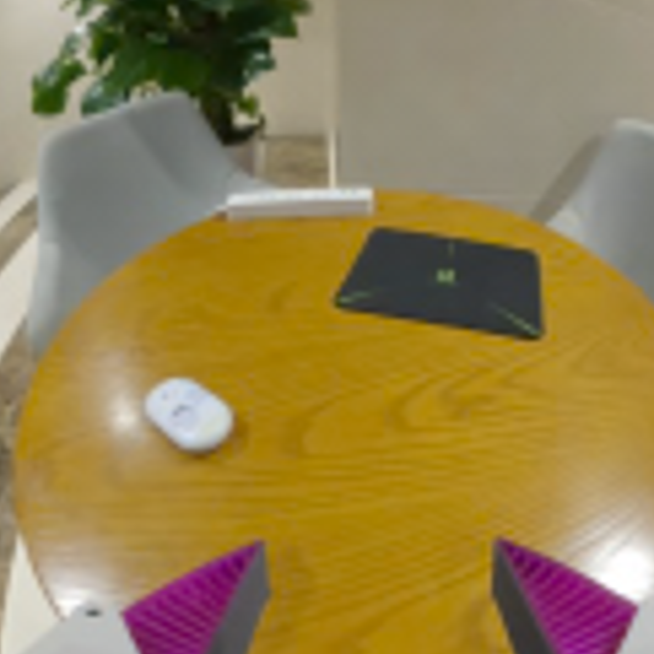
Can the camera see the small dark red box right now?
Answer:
nope
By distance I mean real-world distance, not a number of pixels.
How far do you reckon the spot at pixel (581, 462) is from the spot at pixel (521, 348)?
Answer:
15.4 centimeters
Estimate the true distance between the spot at pixel (127, 316) and the spot at pixel (72, 472).
Answer:
23.8 centimeters
Can you see the round wooden table?
Answer:
yep
